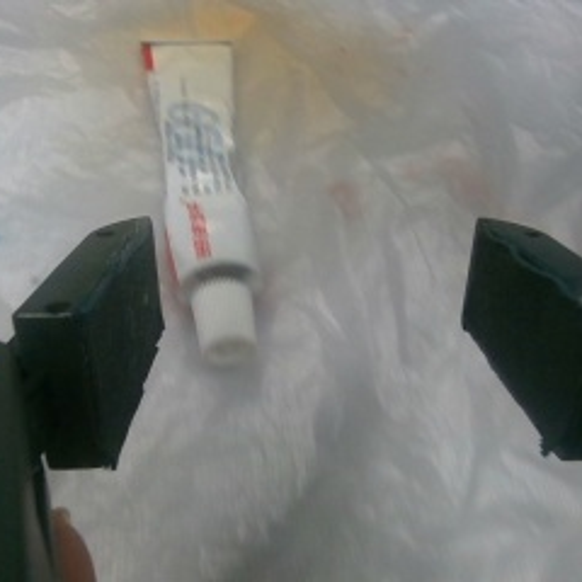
Prompt: Estimate the small tube located at column 200, row 192's real width, not how big it looks in the image. [cm]
Response: Looks like 2.2 centimetres.

Prompt: In this picture, how far from the camera is the small tube located at column 200, row 192? [cm]
Response: Approximately 14.6 centimetres.

